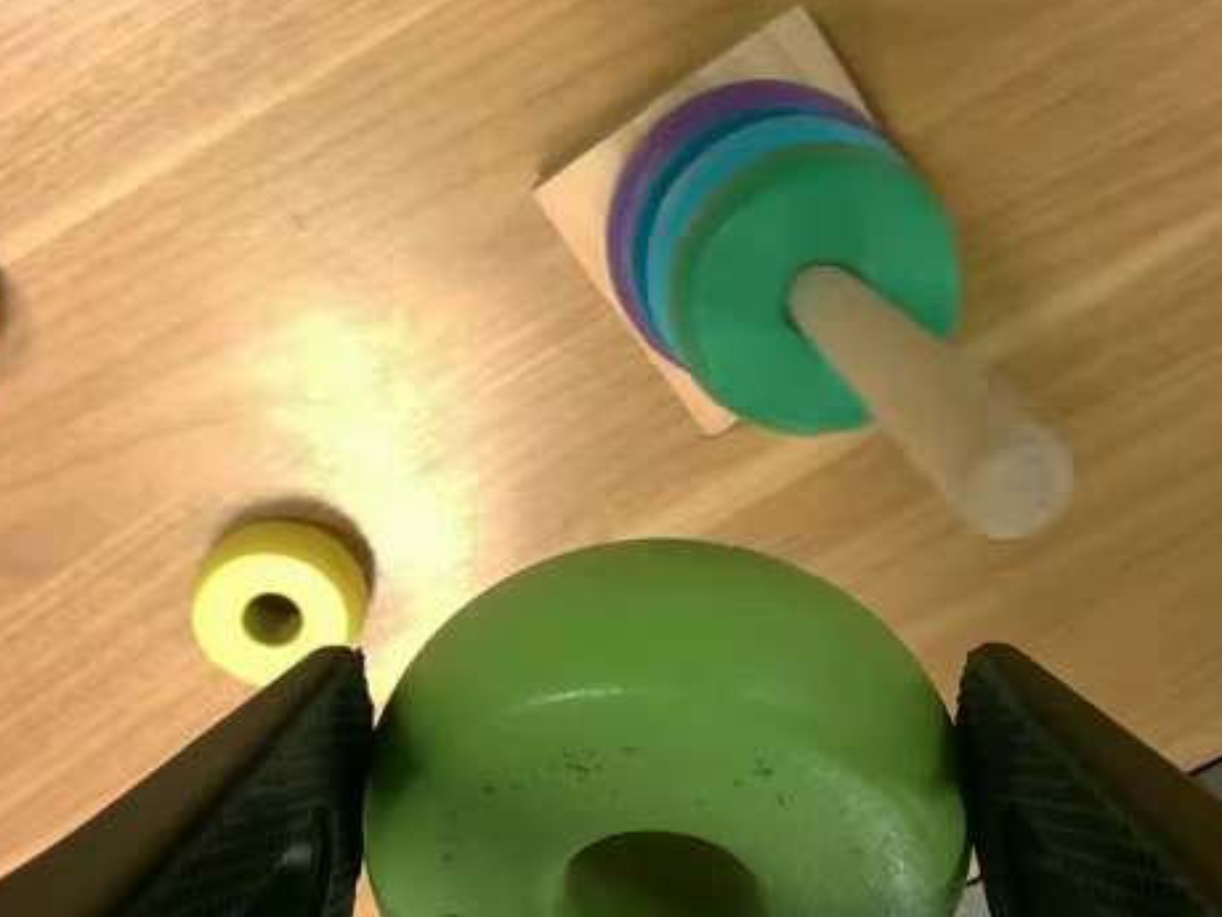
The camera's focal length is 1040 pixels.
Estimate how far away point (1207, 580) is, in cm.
34.5
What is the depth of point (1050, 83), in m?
0.291
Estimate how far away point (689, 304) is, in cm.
20.0
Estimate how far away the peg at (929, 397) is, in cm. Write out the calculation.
Real size ~ 1.5 cm
Opposite edges: (890, 434), (967, 362)
Size in the image = sqrt((967 - 890)**2 + (434 - 362)**2) = 105 px
Depth = focal length * real size / size in the image = 1040 * 1.5 / 105 = 14.9 cm
